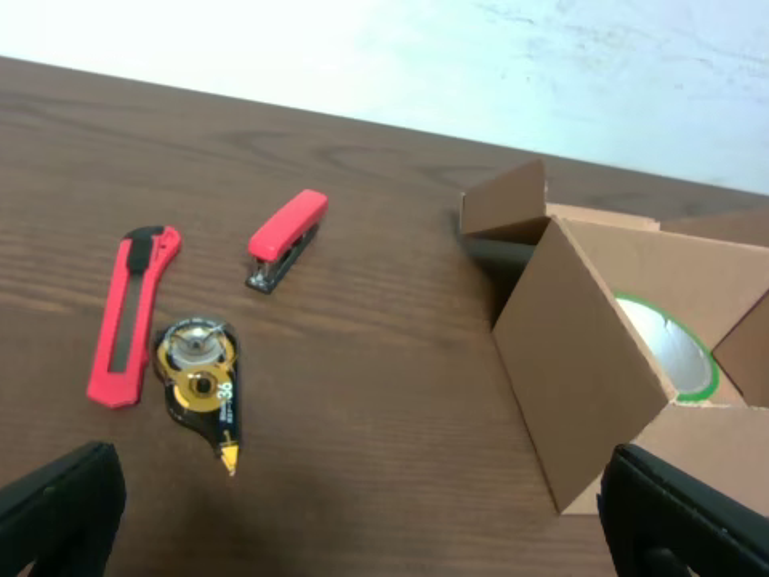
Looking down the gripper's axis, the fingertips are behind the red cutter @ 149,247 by 24.9 centimetres.
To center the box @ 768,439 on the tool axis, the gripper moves 18.9 centimetres right and 9.4 centimetres down.
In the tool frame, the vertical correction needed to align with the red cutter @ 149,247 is 5.3 centimetres down.
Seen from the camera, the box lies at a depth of 23.7 centimetres.
